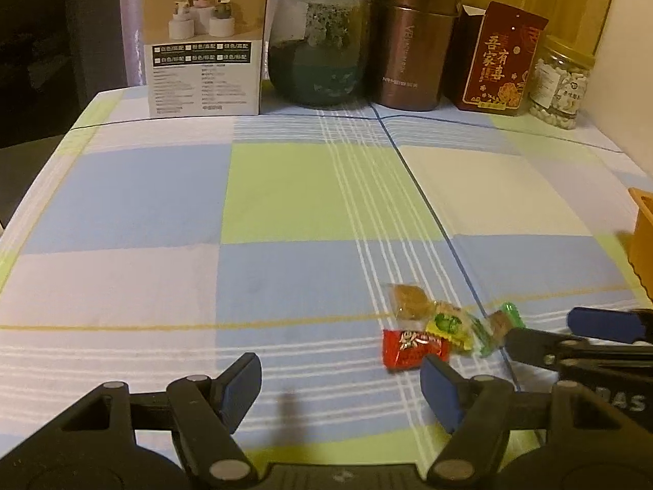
With the red-wrapped candy at (404, 349) as the fixed target, is the red box at (493, 45) moved down or up in the image?
a) up
b) down
b
Camera-relative depth: does the brown canister at (416, 3) move closer or farther to get to the red-wrapped candy at (404, 349)?
a) closer
b) farther
a
Relative to where the red-wrapped candy at (404, 349) is in the frame, is the brown canister at (416, 3) up or down?
a) up
b) down
a
Suppose the red-wrapped candy at (404, 349) doesn't move. Would the red box at (493, 45) have to travel farther from the camera or closer to the camera to reach it?
a) farther
b) closer
b
